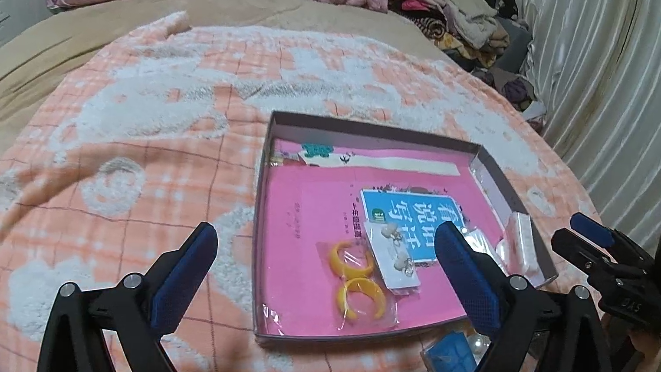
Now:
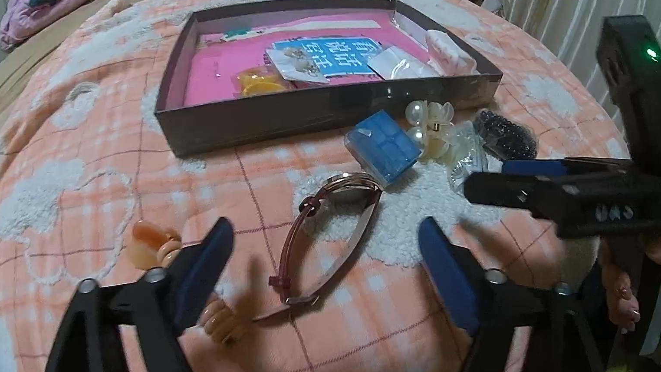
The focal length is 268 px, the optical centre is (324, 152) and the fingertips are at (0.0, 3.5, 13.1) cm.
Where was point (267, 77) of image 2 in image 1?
[362, 268]
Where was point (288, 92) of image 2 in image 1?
[395, 331]
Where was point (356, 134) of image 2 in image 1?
[436, 358]
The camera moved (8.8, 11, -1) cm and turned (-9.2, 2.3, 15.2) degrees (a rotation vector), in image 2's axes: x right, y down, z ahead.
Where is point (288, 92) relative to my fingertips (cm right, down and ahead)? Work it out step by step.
Same point in image 1: (395, 331)
Lens distortion: too large to triangulate
Depth ≈ 16.1 cm
Right of the camera = (x − centre x) × depth / focal length = (288 − 324) × 16.1 / 268 = -2.2 cm
Down from the camera = (y − centre y) × depth / focal length = (92 − 152) × 16.1 / 268 = -3.6 cm
From the fingertips = (right, down, depth) − fingertips = (-2.2, -3.6, 16.1) − (0.0, 3.5, 13.1) = (-2.2, -7.1, 3.0) cm
Between the fingers? no
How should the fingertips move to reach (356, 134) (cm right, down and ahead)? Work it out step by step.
Same point in image 1: (436, 358)
Lens distortion: too large to triangulate
Depth ≈ 17.1 cm
Right of the camera = (x − centre x) × depth / focal length = (356 − 324) × 17.1 / 268 = 2.0 cm
Down from the camera = (y − centre y) × depth / focal length = (134 − 152) × 17.1 / 268 = -1.1 cm
From the fingertips = (right, down, depth) − fingertips = (2.0, -1.1, 17.1) − (0.0, 3.5, 13.1) = (2.0, -4.6, 4.0) cm
Between the fingers? no
